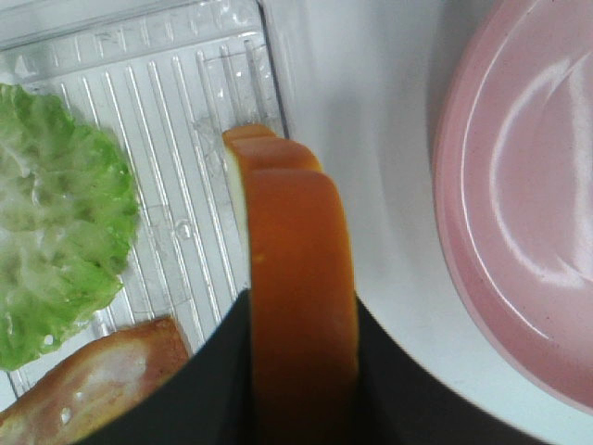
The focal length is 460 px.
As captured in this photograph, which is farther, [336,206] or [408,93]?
[408,93]

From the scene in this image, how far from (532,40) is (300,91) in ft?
0.30

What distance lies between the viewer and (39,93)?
0.21 m

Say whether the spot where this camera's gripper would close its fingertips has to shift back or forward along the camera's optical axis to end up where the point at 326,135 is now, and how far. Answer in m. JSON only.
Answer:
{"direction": "forward", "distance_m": 0.081}

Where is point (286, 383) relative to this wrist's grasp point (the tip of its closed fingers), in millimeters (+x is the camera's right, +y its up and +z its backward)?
(-1, 1, 43)

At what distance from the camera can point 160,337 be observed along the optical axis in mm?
227

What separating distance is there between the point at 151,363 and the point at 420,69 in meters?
0.19

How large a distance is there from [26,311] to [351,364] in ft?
0.53

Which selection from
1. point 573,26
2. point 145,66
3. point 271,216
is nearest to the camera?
point 271,216

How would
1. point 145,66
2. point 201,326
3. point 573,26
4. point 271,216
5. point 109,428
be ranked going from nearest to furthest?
point 109,428 → point 271,216 → point 573,26 → point 145,66 → point 201,326

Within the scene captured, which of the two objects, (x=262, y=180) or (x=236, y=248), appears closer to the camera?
(x=262, y=180)

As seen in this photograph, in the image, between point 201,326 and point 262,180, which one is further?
point 201,326

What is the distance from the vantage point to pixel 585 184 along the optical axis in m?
0.19

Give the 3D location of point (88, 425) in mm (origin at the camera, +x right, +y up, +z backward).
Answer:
(-97, -106, -218)

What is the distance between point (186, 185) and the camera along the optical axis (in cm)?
21.4

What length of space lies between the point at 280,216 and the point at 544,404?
20.6cm

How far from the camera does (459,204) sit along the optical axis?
7.39 inches

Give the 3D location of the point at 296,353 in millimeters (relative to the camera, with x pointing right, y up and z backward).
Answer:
(0, -26, -78)

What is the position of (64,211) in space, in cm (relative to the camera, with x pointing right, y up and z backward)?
(-10.1, -0.4, -20.3)

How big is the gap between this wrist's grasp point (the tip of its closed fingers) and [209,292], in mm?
113

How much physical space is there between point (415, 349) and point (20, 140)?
20.2 cm

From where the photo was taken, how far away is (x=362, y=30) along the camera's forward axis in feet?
0.63

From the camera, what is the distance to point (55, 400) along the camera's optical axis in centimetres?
20.2

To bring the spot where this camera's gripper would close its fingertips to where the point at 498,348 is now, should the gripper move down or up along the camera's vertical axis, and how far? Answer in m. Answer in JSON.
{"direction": "down", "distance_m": 0.028}

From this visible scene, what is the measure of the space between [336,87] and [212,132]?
0.193 ft

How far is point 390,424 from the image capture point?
0.217 ft

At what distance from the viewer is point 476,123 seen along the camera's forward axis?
7.26 inches
